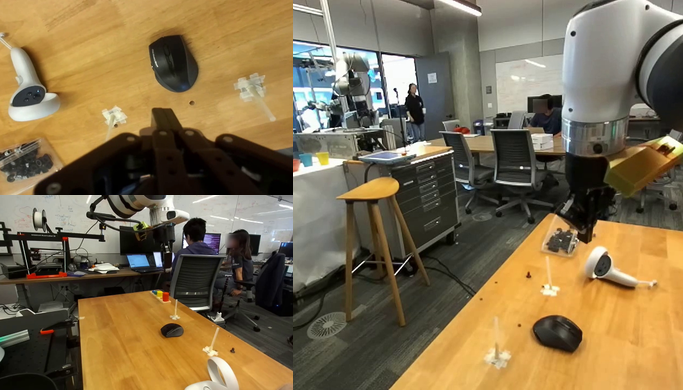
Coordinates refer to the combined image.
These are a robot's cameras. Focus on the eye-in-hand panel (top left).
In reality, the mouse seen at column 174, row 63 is 6.6cm wide.
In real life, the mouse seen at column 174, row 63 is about 9.8cm long.
